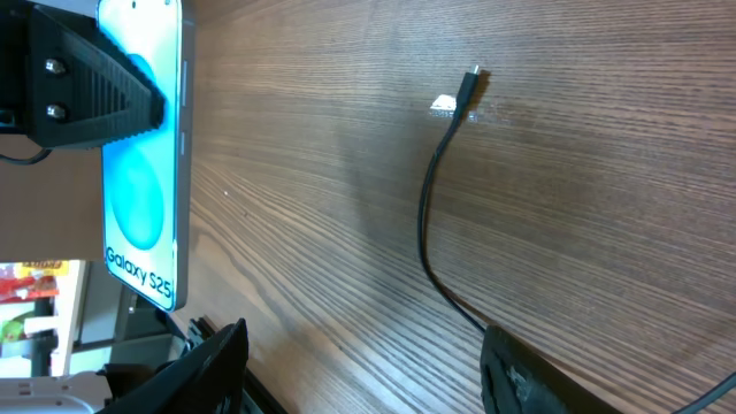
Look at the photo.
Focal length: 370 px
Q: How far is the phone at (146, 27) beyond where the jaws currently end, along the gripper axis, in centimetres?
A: Approx. 10.0 centimetres.
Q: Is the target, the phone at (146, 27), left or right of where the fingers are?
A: Left, judging by the image.
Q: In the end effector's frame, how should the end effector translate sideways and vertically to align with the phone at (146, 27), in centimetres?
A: It's 9.2 centimetres to the left and 7.5 centimetres up in the gripper's frame.
